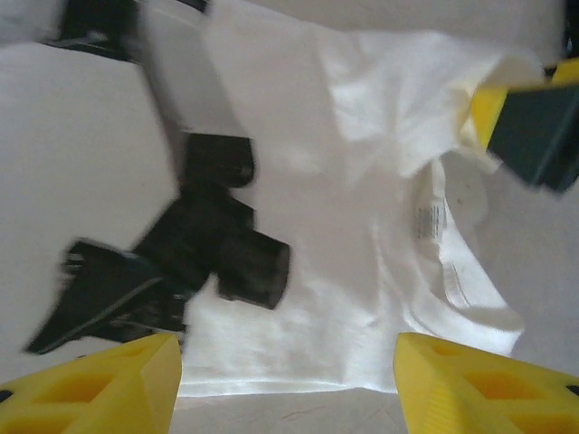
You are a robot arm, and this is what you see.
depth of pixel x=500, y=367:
71 mm
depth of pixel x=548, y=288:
363 mm
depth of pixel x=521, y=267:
342 mm
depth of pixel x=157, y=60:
193 mm
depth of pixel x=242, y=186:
185 mm
